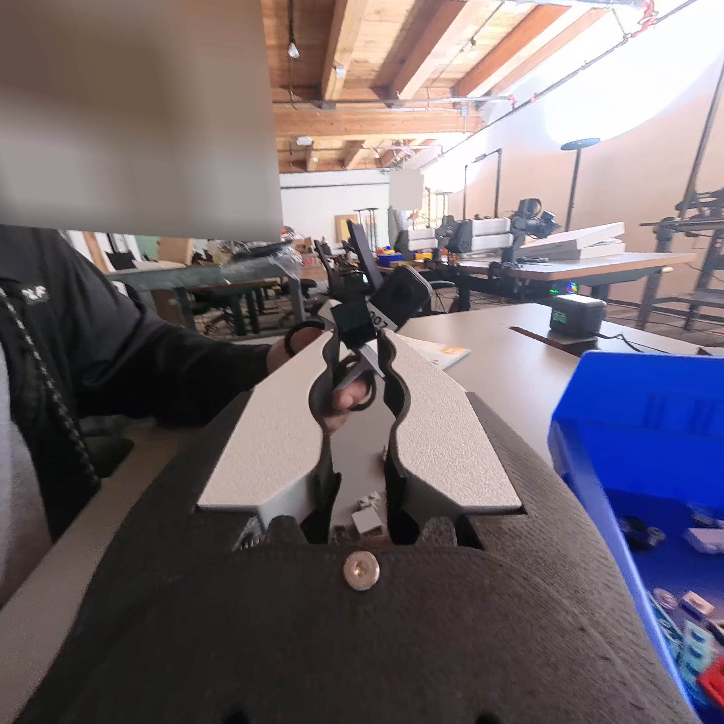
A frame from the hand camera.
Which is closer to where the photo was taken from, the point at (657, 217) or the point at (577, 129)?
The point at (657, 217)
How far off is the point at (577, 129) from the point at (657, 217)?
Approx. 1.51m
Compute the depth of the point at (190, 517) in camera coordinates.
Approx. 0.06m
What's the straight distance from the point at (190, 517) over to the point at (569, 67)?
Approx. 5.74m
